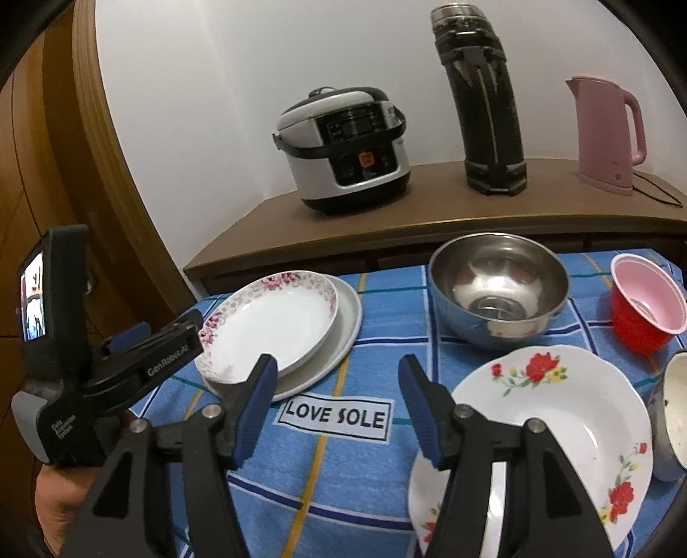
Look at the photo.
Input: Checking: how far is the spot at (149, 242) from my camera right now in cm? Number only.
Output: 38.1
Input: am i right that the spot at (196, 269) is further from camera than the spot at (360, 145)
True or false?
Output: true
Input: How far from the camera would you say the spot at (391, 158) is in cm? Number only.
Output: 36.3
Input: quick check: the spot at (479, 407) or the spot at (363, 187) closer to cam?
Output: spot at (479, 407)
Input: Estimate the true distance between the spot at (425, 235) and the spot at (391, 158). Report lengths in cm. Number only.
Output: 14.6
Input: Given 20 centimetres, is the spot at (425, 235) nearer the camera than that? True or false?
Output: false
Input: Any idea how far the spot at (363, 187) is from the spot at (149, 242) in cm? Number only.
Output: 38.4
